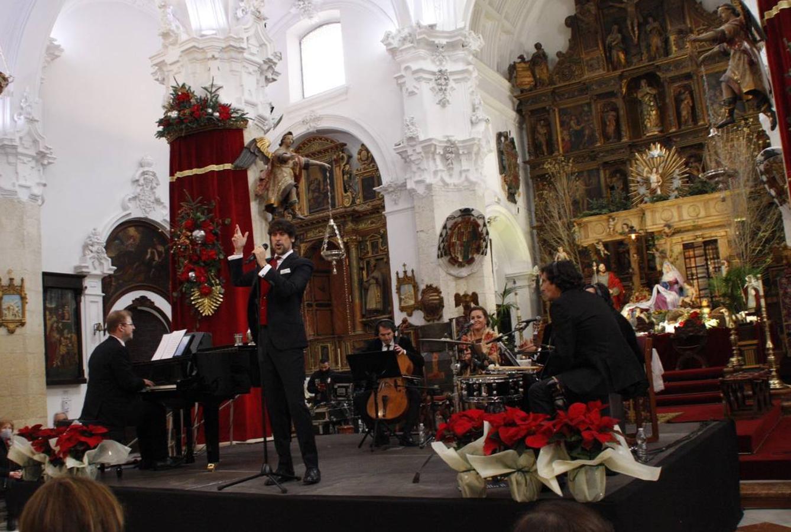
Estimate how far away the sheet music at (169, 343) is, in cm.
736.7
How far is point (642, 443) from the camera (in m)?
5.031
